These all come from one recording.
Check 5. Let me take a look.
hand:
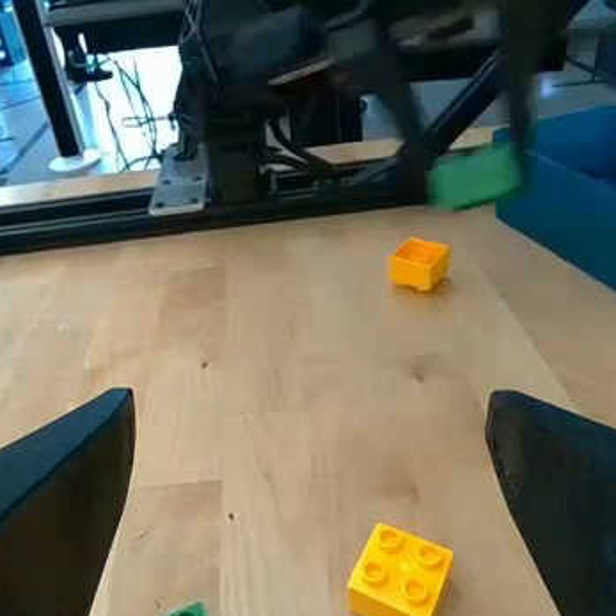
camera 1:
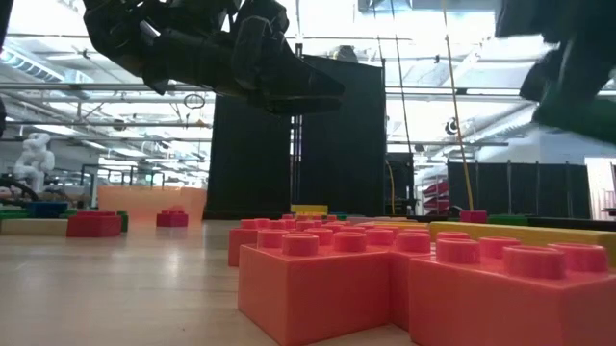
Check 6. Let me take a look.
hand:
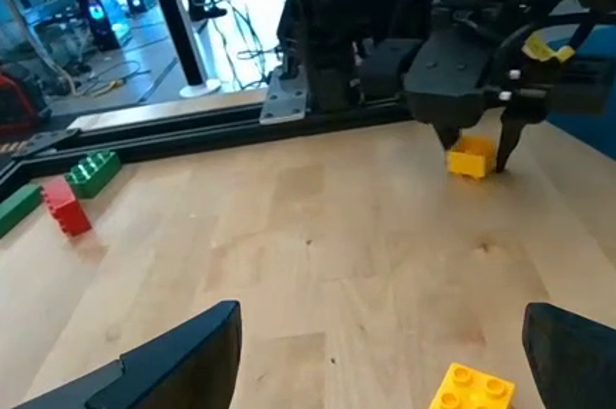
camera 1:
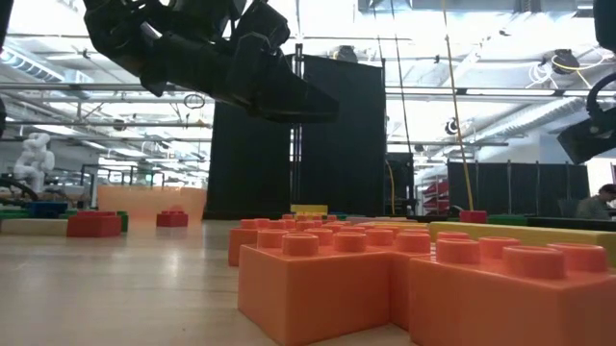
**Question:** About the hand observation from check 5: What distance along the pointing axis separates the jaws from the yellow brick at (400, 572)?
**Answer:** 7.6 centimetres

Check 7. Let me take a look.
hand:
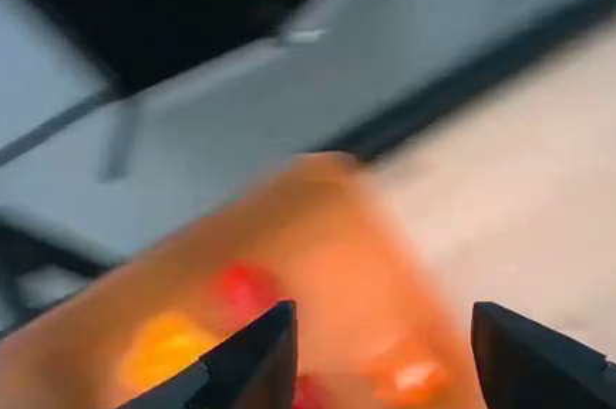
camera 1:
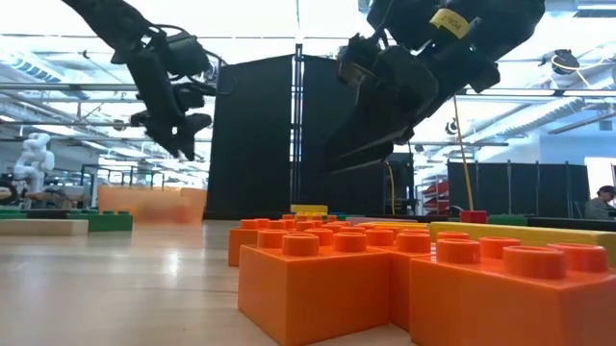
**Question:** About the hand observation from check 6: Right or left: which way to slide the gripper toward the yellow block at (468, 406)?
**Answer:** right

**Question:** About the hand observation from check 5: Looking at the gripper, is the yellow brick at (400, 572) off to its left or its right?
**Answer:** right

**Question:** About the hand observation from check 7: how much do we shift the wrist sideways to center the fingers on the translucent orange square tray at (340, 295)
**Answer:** left 1.1 centimetres

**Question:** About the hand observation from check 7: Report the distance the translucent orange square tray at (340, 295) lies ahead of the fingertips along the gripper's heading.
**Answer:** 12.1 centimetres

